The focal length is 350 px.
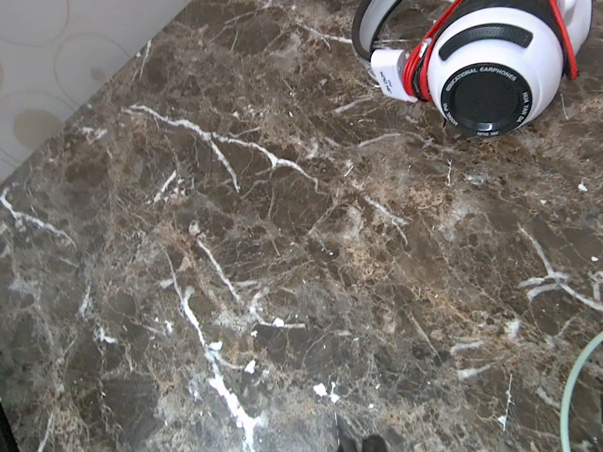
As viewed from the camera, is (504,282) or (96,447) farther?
(96,447)

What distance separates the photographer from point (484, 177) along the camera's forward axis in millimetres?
283

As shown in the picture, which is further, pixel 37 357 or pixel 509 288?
pixel 37 357

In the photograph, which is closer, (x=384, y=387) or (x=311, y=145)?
(x=384, y=387)

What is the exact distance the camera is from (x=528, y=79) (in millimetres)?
225

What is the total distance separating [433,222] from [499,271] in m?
0.065

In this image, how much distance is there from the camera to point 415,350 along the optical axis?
24.8cm

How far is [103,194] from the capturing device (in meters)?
0.456

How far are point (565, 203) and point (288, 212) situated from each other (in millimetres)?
236

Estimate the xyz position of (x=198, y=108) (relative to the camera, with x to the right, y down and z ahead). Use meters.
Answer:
(-0.115, -0.128, 0.460)

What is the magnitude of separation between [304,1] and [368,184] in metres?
0.280

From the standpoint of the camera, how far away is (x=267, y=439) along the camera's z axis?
26.4cm

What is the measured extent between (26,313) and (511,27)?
0.505 meters

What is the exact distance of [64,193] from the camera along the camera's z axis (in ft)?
1.578

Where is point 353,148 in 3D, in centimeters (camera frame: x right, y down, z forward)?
(5.4, -7.0, 34.9)

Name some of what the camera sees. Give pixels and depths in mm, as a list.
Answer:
- white headphones [493,68]: 230 mm

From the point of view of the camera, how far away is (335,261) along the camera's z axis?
11.99 inches

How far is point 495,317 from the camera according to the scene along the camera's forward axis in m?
0.235
